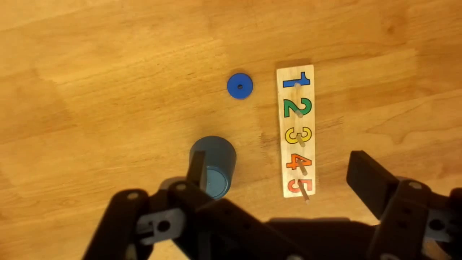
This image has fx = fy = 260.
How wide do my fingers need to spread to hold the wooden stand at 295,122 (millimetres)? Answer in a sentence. The width of the wooden stand at 295,122 is 56 mm.
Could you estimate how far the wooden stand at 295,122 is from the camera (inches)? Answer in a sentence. The wooden stand at 295,122 appears at a camera distance of 16.2 in.
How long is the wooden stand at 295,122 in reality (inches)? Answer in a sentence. The actual length of the wooden stand at 295,122 is close to 8.6 in.
